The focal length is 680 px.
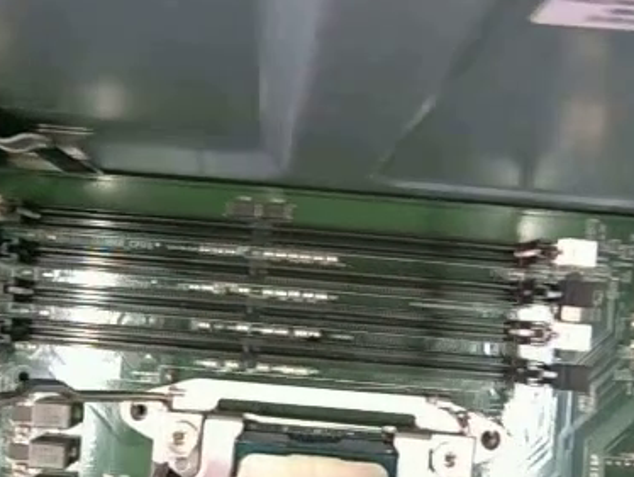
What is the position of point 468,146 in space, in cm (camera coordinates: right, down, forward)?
(3.1, -1.8, 14.2)

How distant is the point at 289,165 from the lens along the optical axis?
0.170 m

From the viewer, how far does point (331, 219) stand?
182mm

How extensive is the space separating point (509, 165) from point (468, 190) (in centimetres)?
2.5

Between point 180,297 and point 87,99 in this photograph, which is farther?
point 180,297

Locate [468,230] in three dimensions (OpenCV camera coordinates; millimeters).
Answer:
(40, -2, 185)

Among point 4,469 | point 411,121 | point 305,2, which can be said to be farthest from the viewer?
point 4,469

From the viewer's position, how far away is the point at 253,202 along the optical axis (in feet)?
0.593

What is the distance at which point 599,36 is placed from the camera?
0.290 feet

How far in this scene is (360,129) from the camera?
13.6 cm

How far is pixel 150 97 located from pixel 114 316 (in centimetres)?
6.8

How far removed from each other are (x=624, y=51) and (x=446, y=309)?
99 mm

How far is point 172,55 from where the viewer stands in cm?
11.0

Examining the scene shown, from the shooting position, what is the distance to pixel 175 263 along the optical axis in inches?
6.97

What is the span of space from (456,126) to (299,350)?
0.249 feet

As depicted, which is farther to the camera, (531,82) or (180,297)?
(180,297)

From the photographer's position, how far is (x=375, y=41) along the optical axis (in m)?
0.094

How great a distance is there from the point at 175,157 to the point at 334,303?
0.057 meters

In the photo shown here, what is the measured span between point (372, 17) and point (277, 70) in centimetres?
2.6

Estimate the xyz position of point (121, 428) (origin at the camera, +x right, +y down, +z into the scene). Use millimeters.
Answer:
(-52, 51, 172)

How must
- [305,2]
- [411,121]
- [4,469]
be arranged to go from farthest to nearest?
[4,469]
[411,121]
[305,2]

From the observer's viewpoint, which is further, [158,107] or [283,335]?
[283,335]

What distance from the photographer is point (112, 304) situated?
175 mm
